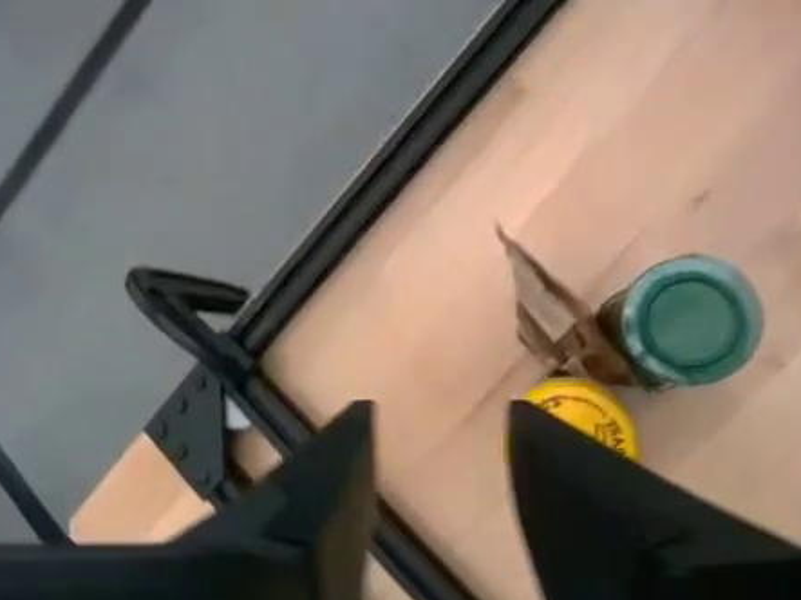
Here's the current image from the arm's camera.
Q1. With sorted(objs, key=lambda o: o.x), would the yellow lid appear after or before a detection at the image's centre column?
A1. after

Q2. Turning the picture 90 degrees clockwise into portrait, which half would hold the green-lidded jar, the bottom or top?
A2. bottom

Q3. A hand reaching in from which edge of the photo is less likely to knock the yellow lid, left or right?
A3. left

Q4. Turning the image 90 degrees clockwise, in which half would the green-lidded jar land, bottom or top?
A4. bottom

